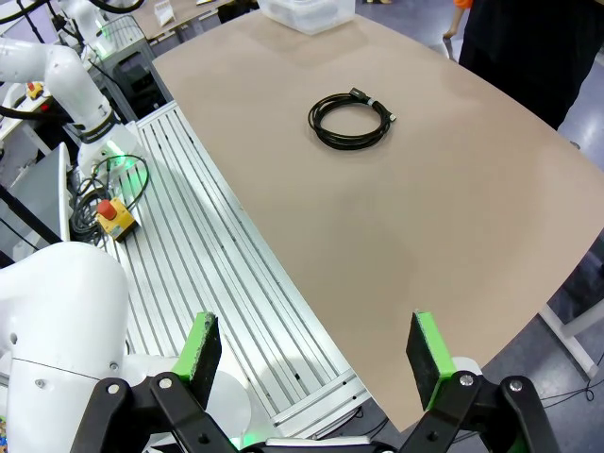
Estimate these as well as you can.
Operator: Distance of point <434, 188> from the lens in millimetres? Leave out the unit.
Robot: 518
Operator: Distance of point <27, 231> from the lens in millimetres? Leave out the unit.
Robot: 780
Operator: What's the camera depth reading for point <113, 184> in millimetres? Leave out the unit.
Robot: 880
Operator: Please identify which of point <83, 176> and point <312, 302> is nearest the camera.
Robot: point <312, 302>
Operator: How much farther from the viewer is point <159, 221> than point <512, 321> in millimetres? Leave out the unit.
Robot: 387
Operator: If you stretched a string from point <512, 321> straight to point <113, 184>, how long would it be in millimetres? Leave out the unit.
Robot: 1000
